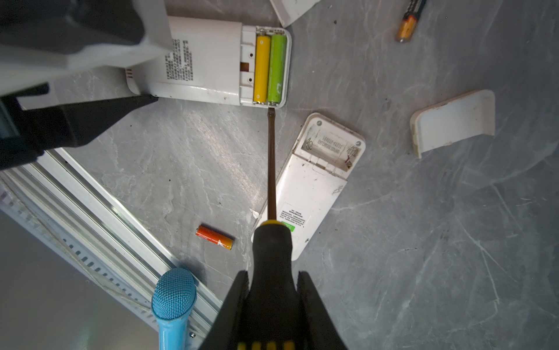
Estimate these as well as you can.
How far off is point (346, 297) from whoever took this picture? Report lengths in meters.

0.246 m

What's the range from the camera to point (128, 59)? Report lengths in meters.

0.075 m

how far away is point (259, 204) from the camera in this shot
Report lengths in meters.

0.207 m

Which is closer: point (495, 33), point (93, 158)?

point (495, 33)

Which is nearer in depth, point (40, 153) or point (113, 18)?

point (113, 18)

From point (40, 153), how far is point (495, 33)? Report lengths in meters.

0.298 m

